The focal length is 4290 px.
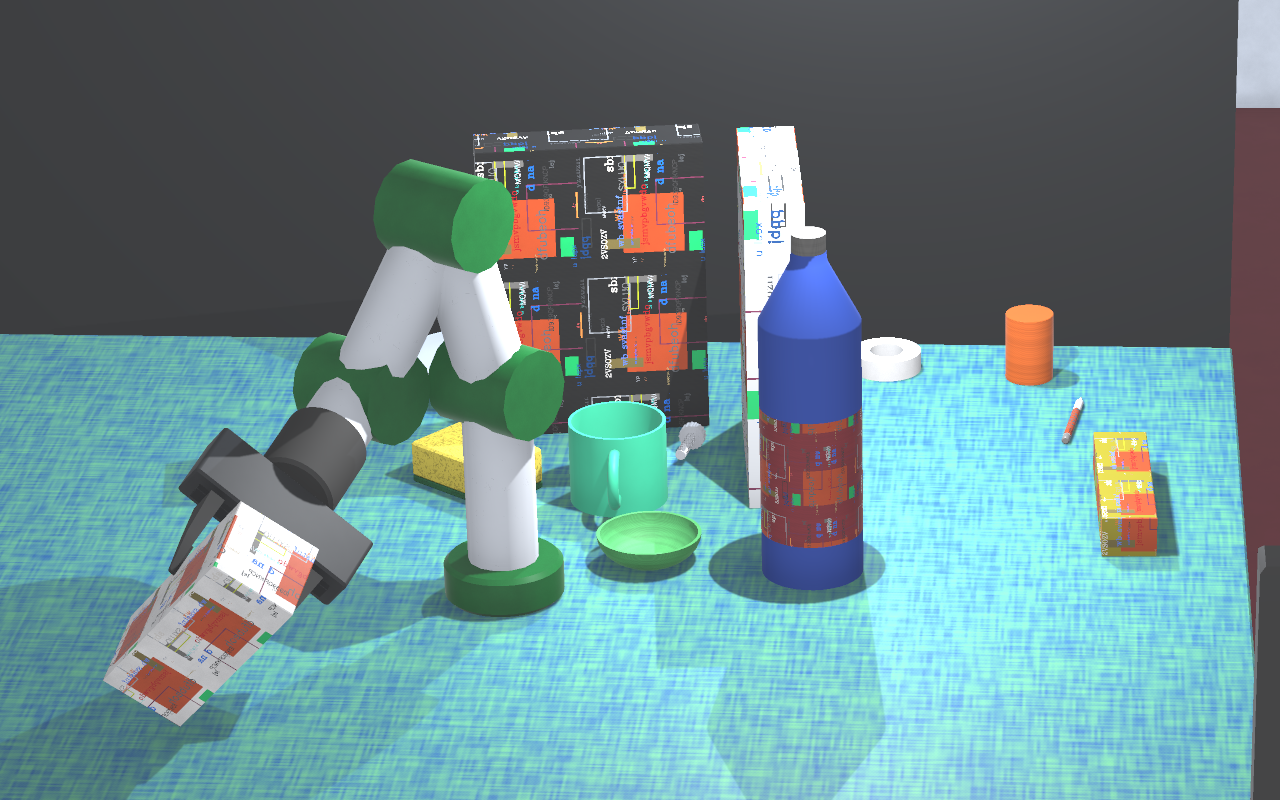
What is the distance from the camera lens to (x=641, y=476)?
3824mm

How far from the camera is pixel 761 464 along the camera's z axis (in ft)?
12.055

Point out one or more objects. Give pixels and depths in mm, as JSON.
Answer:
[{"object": "mug", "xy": [617, 458], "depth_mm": 3792}, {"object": "box", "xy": [609, 261], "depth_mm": 3950}]

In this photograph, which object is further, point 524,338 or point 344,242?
point 344,242

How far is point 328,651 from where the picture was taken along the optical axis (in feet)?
11.807

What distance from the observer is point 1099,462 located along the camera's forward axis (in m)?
3.824

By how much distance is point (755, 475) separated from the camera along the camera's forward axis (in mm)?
3830

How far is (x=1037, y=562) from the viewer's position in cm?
372.2

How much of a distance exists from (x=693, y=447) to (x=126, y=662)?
2.441ft

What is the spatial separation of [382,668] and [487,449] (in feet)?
0.674

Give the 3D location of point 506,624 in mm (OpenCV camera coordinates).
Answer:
(-113, 190, 3637)

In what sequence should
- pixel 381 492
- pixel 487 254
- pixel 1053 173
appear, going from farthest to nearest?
pixel 1053 173
pixel 381 492
pixel 487 254

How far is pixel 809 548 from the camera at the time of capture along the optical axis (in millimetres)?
3668

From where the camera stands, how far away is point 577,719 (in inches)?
136.63

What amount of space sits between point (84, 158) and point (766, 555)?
3.881 feet

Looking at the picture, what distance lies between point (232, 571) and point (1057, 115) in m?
1.427

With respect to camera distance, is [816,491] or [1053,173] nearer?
[816,491]

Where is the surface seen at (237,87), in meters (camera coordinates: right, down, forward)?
(-0.424, -0.329, 4.520)
